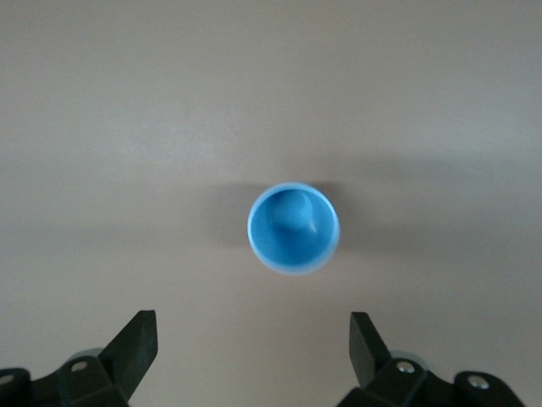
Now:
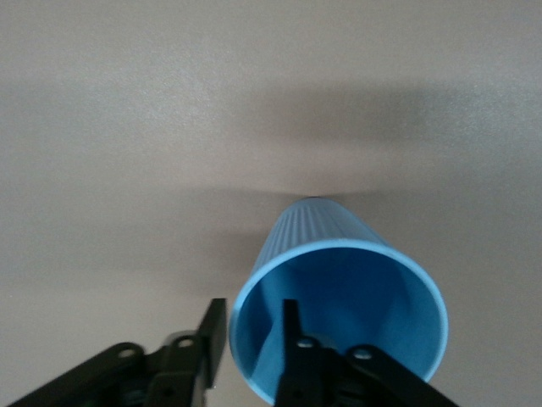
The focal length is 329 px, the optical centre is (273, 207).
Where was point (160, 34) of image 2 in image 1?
[210, 108]
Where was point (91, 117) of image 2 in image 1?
[173, 148]
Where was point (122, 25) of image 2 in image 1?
[192, 104]
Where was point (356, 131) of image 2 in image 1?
[309, 153]
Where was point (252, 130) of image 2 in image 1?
[256, 153]
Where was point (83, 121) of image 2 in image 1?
[168, 150]
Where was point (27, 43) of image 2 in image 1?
[145, 114]
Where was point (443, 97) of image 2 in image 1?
[351, 135]
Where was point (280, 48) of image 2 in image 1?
[269, 114]
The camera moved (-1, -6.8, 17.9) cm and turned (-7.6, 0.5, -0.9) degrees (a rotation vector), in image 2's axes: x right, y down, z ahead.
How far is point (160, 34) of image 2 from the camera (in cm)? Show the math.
Same point in image 1: (210, 108)
Lens distortion: small
Corrected for the turn = (210, 108) rotated by (7.6, -0.5, 0.9) degrees = (206, 57)
Shift in x = 206 − 160 = 46 px
Pixels from centre = 206 − 273 = -67 px
Depth = (focal length × move right − pixels from centre × move ahead) ÷ shift = (329 × (-1) − (-67) × 17.9) ÷ 46 = (-329 − (-1199.3)) ÷ 46 = 870.3 ÷ 46 = 18.9 cm
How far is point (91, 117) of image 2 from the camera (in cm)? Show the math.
Same point in image 1: (173, 148)
Lens distortion: small
Corrected for the turn = (173, 148) rotated by (7.6, -0.5, 0.9) degrees = (168, 100)
Shift in x = 168 − 91 = 77 px
Pixels from centre = 168 − 273 = -105 px
Depth = (focal length × move right − pixels from centre × move ahead) ÷ shift = (329 × (-1) − (-105) × 17.9) ÷ 77 = (-329 − (-1879.5)) ÷ 77 = 1550.5 ÷ 77 = 20.1 cm
